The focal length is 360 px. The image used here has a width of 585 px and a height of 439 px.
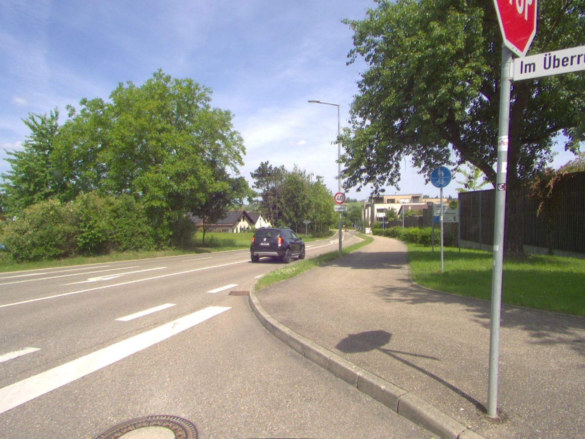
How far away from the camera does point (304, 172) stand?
72518mm

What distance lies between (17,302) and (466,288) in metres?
9.13

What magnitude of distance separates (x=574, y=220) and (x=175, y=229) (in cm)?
2089

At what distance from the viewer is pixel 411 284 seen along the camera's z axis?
8.49 m

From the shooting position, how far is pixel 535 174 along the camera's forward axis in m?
15.1

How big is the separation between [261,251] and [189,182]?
29.3 feet

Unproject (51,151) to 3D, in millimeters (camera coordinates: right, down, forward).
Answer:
(-16835, -4550, 24507)

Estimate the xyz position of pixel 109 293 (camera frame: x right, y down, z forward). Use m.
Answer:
(-4.33, 1.67, 8.27)

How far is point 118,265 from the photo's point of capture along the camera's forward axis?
14630 mm

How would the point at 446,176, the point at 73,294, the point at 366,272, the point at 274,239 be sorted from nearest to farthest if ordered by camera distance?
the point at 73,294 < the point at 446,176 < the point at 366,272 < the point at 274,239

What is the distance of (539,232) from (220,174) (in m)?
20.6

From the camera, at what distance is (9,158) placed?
22.4 m

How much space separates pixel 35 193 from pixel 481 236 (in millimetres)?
28668

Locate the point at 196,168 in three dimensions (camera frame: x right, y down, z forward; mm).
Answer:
(-5941, -3005, 21893)

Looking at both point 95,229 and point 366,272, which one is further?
point 95,229

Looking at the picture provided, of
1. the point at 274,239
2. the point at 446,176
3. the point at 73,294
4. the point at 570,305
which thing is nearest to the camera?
the point at 570,305

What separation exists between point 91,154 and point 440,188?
2123 centimetres

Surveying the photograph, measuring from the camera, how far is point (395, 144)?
11.5m

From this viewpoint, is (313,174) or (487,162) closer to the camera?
(487,162)

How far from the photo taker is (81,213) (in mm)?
16836

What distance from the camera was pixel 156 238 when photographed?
2186cm

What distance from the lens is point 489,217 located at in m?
21.0
